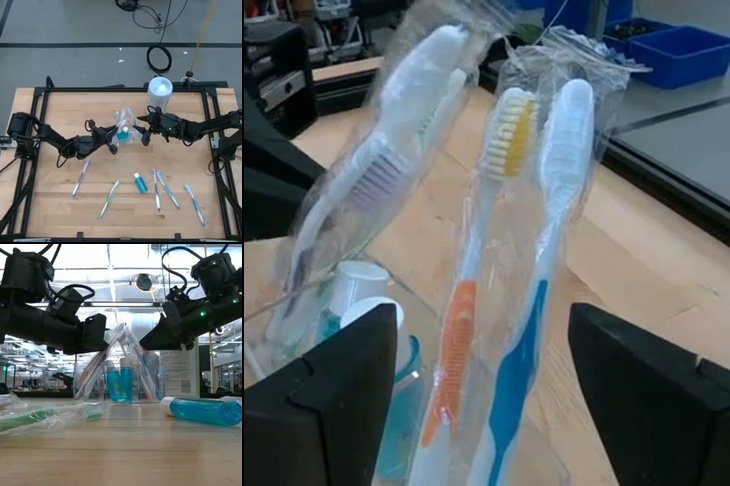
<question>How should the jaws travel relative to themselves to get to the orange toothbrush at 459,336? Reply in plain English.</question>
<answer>The end effector reaches the orange toothbrush at 459,336 with its fingertips after moving 0.4 cm to the left, 2.7 cm down and 3.4 cm forward.</answer>
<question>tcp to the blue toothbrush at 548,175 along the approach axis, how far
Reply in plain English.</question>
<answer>Along the gripper's pointing direction, the blue toothbrush at 548,175 lies ahead of the fingertips by 2.2 cm.</answer>
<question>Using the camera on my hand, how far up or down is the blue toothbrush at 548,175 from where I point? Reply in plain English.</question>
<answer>In the tool frame, the up-or-down offset from the tool line to the blue toothbrush at 548,175 is 3.1 cm up.</answer>
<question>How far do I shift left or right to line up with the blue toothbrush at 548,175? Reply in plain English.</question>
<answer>The arm's lateral step to align the jaws with the blue toothbrush at 548,175 is 1.9 cm to the right.</answer>
